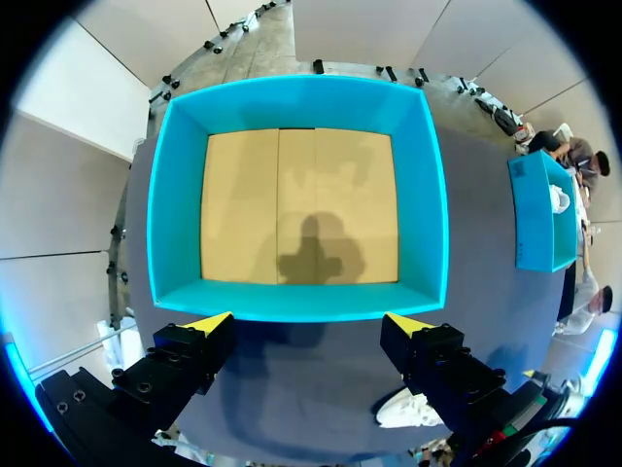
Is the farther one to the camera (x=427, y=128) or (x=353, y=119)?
(x=353, y=119)

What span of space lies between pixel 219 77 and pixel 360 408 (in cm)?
203.5

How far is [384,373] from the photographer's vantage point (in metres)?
0.345

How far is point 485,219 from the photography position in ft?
1.137

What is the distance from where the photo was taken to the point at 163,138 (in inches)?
8.18

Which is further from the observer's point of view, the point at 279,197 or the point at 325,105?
the point at 279,197

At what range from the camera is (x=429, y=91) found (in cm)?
117.2

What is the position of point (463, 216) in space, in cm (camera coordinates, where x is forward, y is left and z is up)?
(34.6, -32.6, 4.6)

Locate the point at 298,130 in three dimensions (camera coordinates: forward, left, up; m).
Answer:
(0.340, 0.019, 0.196)

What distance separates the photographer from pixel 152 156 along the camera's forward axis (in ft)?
1.129

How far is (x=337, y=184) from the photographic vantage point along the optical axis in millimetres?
341

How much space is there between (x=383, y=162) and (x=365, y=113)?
99mm

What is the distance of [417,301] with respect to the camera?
8.93 inches

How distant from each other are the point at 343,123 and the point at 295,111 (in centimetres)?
8.8

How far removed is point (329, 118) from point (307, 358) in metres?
0.436

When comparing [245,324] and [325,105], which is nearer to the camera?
[325,105]

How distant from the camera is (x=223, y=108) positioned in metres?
0.260

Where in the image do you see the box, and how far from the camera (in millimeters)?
(291, 101), 261 millimeters
